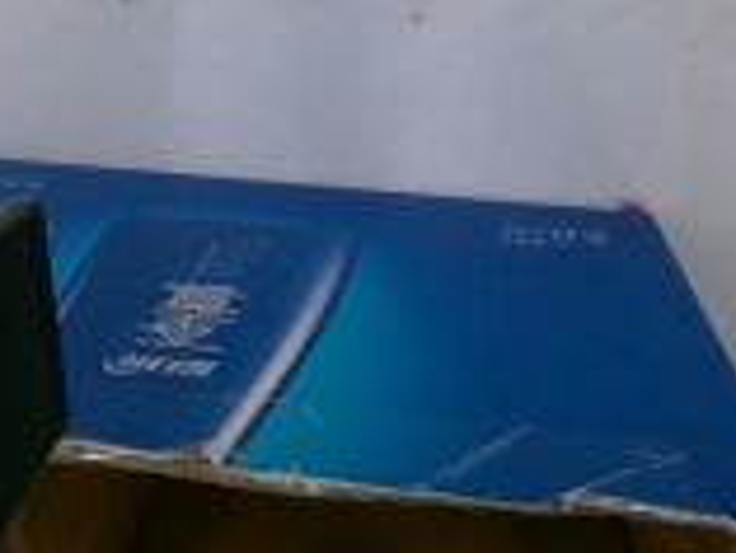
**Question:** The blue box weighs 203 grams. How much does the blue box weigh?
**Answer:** The blue box weighs 203 grams.

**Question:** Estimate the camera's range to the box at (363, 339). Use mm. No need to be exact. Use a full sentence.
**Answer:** Relative to the camera, the box at (363, 339) sits at a depth of 227 mm.

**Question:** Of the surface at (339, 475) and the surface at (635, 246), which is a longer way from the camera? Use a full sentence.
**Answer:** Of the pair the surface at (339, 475) and the surface at (635, 246), the one farther out is the surface at (635, 246).

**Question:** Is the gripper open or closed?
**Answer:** I can't tell, because not enough of the gripper is clearly in view.

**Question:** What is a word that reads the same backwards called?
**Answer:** It is called a palindrome.

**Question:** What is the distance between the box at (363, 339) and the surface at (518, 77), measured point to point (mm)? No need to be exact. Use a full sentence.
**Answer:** A straight line from the box at (363, 339) to the surface at (518, 77) would be 124 mm long.

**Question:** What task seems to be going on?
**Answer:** It may be handling or inspecting a printed box, but the photo doesn't make the task clear.

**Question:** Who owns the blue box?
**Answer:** Can't tell from the photo.

